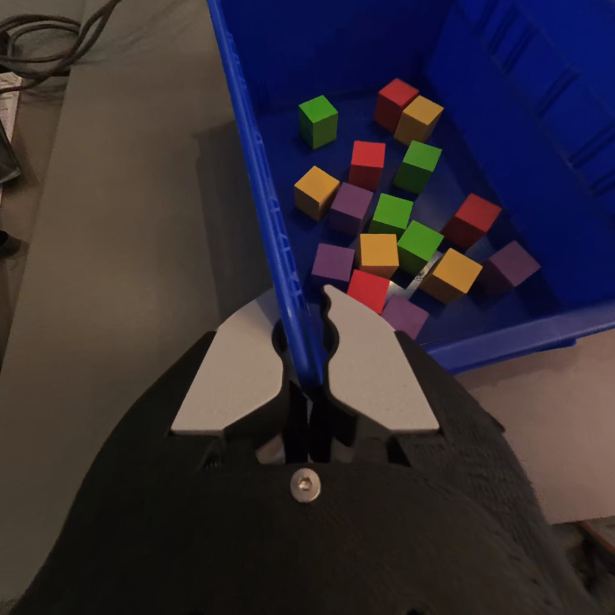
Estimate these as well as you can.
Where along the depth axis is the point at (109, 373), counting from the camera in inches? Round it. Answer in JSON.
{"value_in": 7}
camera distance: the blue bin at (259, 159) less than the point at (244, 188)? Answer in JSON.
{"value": true}
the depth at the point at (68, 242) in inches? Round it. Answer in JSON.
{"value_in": 8}
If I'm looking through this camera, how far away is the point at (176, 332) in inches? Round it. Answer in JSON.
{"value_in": 8}
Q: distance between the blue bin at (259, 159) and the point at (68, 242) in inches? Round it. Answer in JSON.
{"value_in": 8}
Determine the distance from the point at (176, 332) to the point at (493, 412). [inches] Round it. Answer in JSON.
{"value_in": 9}
